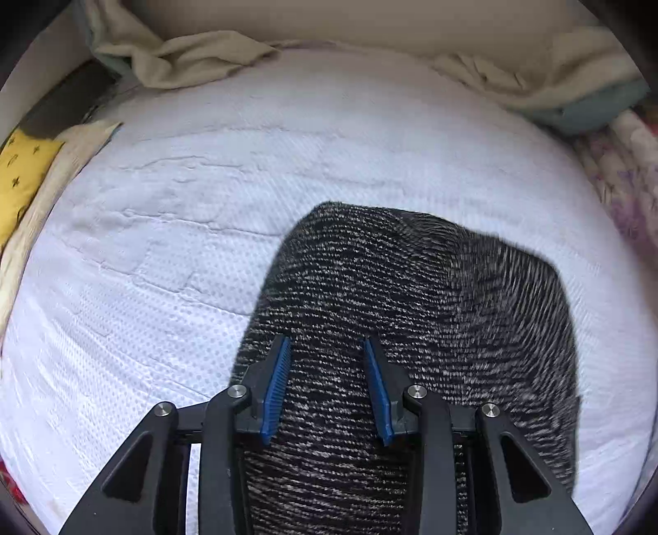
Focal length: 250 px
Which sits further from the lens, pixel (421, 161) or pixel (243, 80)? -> Pixel (243, 80)
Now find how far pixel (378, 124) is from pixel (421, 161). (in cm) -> 7.5cm
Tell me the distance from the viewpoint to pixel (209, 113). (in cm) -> 28.2cm
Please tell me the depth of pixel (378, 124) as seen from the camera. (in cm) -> 24.2cm
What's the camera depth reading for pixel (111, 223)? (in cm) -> 20.9cm
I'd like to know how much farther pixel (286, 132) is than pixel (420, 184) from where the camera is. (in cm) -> 4.7cm
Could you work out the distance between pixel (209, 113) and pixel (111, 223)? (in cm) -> 20.8cm
